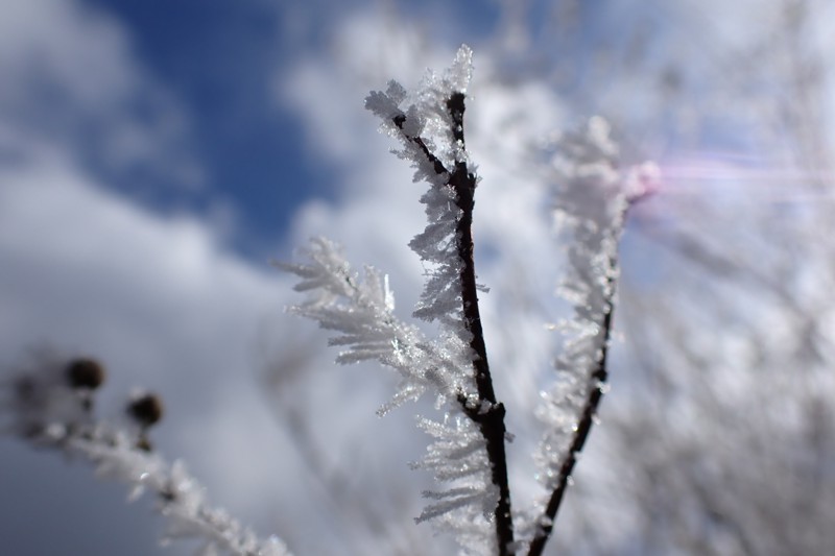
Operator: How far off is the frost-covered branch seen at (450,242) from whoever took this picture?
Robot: The depth of the frost-covered branch seen at (450,242) is 16.3 cm.
